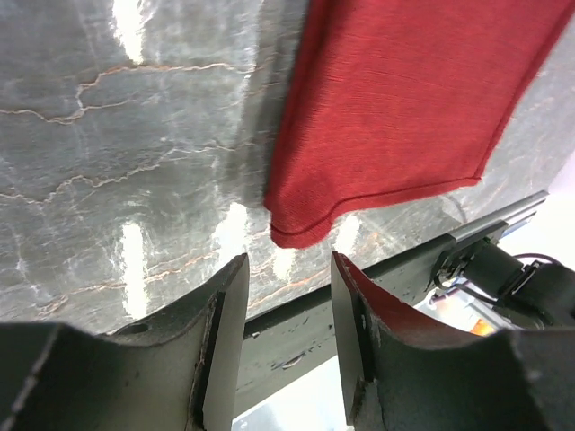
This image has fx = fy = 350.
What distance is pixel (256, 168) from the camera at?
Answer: 16.3 cm.
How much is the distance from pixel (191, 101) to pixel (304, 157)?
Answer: 5.6 cm.
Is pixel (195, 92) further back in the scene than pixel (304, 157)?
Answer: No.
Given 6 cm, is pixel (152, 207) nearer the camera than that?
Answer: No.
